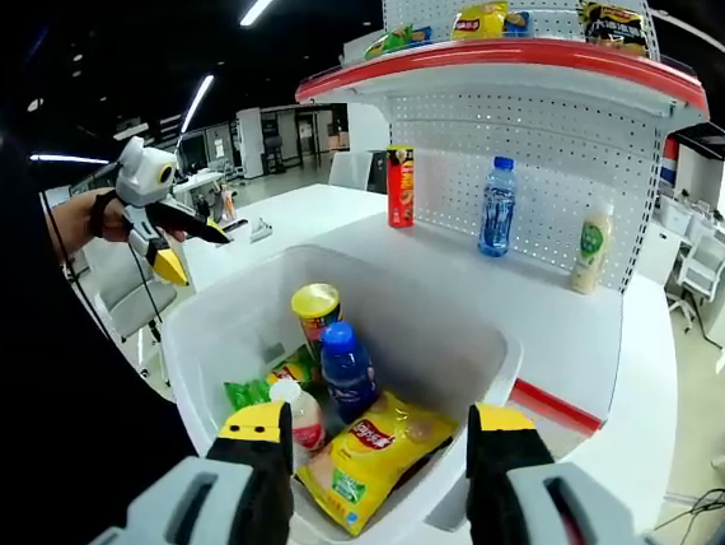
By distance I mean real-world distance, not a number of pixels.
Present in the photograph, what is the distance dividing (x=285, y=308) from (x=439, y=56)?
0.477 m

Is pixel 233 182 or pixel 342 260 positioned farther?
pixel 233 182

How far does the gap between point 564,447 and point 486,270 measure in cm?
35.7

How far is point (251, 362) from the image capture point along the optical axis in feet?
1.508

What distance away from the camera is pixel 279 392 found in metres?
0.277

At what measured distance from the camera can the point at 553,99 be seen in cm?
34.1

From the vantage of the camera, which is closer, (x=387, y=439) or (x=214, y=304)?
(x=387, y=439)

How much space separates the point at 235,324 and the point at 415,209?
561 mm

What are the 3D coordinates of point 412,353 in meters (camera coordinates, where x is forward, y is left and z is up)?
(0.358, -0.069, -0.113)

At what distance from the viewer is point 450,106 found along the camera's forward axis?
0.531 metres

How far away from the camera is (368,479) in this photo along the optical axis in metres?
0.230

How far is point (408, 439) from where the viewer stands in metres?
0.261

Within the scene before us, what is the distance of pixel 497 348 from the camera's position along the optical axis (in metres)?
0.249

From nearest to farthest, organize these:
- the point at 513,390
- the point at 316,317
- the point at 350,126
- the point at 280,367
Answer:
the point at 513,390 → the point at 316,317 → the point at 280,367 → the point at 350,126

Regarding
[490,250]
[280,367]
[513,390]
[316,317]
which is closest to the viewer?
[513,390]

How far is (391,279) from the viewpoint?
14.46 inches

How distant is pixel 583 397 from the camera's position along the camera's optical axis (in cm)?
21.3

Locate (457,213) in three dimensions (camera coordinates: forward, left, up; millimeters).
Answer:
(643, -240, 152)

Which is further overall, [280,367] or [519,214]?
[519,214]

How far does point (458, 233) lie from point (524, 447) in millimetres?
626

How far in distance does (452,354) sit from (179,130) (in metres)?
7.685

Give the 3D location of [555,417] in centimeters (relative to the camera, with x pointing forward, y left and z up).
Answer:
(21.9, -22.2, -17.0)
